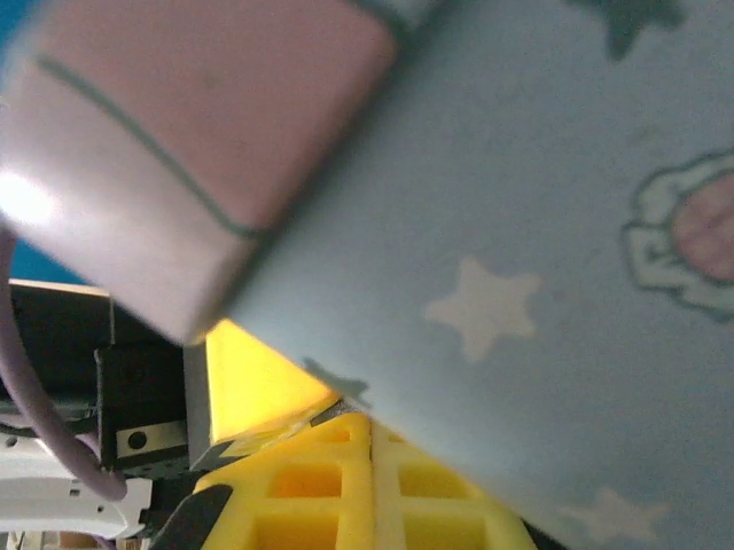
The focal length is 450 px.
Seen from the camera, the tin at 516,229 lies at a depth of 4.4 centimetres.
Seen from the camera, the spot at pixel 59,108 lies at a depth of 4.7 centimetres.
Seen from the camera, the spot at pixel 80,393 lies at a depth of 20.3 centimetres.
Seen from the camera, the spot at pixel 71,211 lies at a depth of 5.1 centimetres.
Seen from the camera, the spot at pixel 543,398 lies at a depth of 4.6 centimetres.
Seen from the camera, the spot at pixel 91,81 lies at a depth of 4.6 centimetres.
